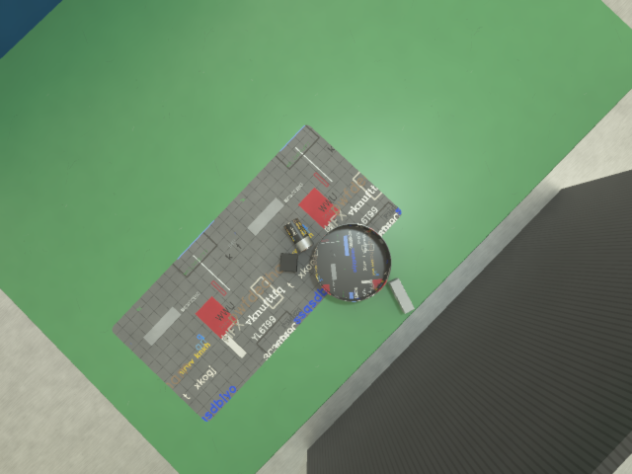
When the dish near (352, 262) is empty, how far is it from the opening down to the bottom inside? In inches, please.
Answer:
1.8
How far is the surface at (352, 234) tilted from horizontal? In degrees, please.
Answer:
0
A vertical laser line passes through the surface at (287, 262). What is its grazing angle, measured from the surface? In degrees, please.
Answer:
90
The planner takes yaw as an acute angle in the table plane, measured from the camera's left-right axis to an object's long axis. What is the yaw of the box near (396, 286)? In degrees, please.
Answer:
63
